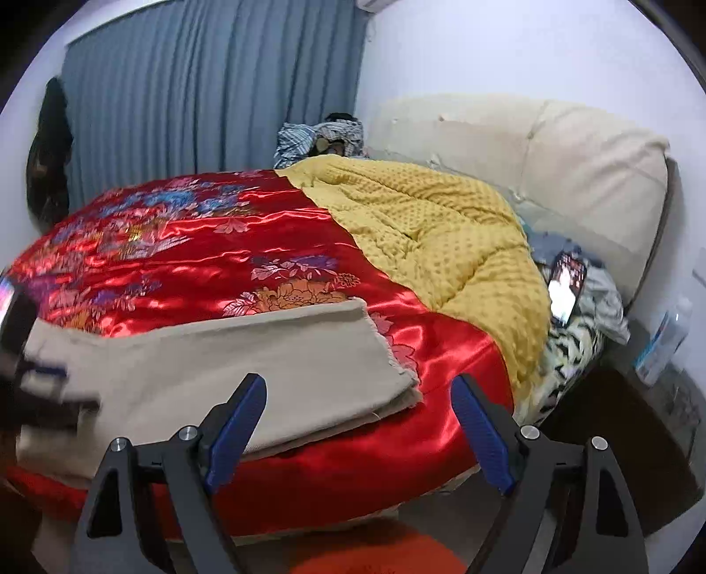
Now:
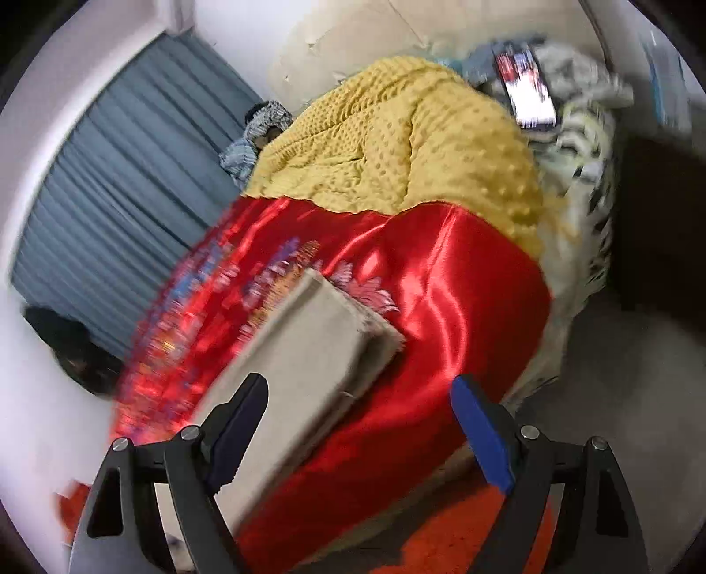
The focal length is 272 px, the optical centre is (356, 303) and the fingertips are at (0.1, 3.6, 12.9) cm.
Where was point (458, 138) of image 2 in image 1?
[517, 301]
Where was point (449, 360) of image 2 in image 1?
[442, 435]
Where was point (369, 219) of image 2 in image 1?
[411, 298]
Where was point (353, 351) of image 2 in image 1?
[398, 389]
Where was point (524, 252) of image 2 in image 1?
[512, 397]
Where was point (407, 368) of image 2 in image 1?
[409, 422]
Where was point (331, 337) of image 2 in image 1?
[364, 364]
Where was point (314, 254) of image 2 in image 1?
[350, 287]
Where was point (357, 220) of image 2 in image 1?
[398, 290]
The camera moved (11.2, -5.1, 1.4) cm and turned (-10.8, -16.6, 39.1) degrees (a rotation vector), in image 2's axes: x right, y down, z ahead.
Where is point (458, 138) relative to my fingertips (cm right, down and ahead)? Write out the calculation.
Match in image 1: (517, 301)
Lens distortion: too large to triangulate
Estimated depth ≈ 19.6 cm
Right of the camera ≈ 9.0 cm
Down from the camera ≈ -14.6 cm
From the fingertips = (right, down, depth) - fingertips = (9.0, -14.6, 19.6) - (0.1, 3.6, 12.9) = (8.9, -18.2, 6.7) cm
If I closed now, would that point be between the fingertips? no
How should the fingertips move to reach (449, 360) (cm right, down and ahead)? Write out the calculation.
Match in image 1: (442, 435)
Lens distortion: too large to triangulate
Estimated depth ≈ 16.5 cm
Right of the camera ≈ 6.0 cm
Down from the camera ≈ 3.7 cm
From the fingertips = (right, down, depth) - fingertips = (6.0, 3.7, 16.5) - (0.1, 3.6, 12.9) = (5.9, 0.1, 3.6) cm
If I closed now, would that point be between the fingertips? no
